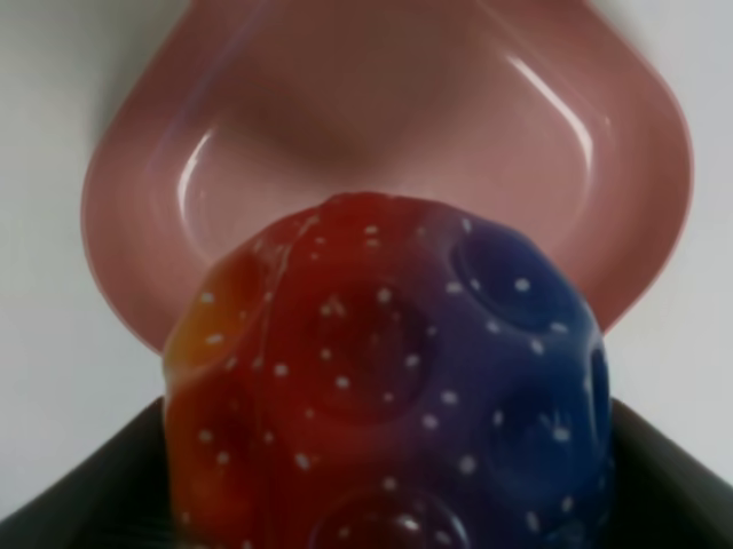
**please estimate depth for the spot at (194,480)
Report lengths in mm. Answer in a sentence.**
I'd estimate 86 millimeters.

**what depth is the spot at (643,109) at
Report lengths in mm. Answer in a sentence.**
That's 177 millimeters.

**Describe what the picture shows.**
A gripper holds a dimpled, multicoloured ball with pale dots in front of a shallow pink dish on a white surface.

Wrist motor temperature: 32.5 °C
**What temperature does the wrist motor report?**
32.5 °C

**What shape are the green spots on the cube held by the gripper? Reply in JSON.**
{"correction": "The held object is a round ball, not a cube, and its small spots are whitish, not green."}

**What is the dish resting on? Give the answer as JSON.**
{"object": "dish", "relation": "on", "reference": "white surface"}

